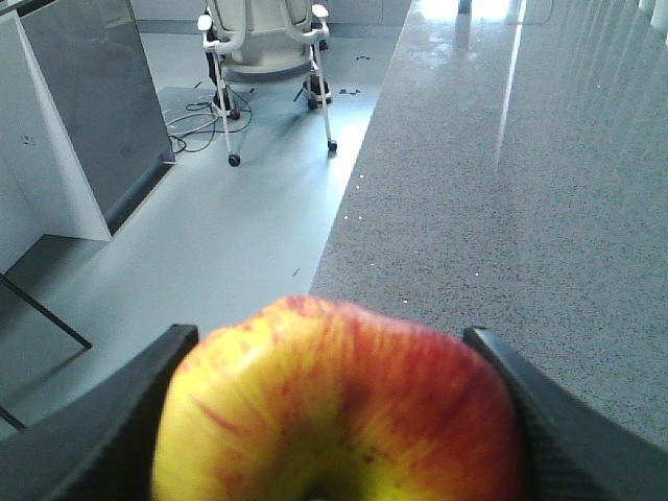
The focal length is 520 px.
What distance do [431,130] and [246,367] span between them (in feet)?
3.212

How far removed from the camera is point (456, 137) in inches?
38.88

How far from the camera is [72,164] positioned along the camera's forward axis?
194.5 cm

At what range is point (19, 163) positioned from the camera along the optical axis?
199.5 centimetres

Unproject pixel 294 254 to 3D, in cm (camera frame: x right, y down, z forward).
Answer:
(-14.7, 8.1, 203.6)

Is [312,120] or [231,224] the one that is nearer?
[231,224]

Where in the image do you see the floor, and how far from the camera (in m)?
(241, 231), 2.175 m

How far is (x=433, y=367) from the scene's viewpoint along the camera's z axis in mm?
90

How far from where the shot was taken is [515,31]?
1.407 m

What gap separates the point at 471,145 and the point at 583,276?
0.362 m

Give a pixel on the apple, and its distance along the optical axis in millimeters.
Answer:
(334,408), 87 millimeters

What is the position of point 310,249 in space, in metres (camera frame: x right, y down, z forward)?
(-0.086, 0.065, 2.052)

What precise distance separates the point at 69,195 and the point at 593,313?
6.500 ft

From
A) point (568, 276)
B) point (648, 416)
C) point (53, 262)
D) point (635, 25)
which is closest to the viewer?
point (648, 416)

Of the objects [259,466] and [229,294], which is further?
[229,294]

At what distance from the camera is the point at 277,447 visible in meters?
0.084

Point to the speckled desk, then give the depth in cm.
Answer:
(501, 188), 84.8 cm

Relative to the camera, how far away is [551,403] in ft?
0.289

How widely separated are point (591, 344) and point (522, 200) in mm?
286

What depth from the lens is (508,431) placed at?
0.089 meters
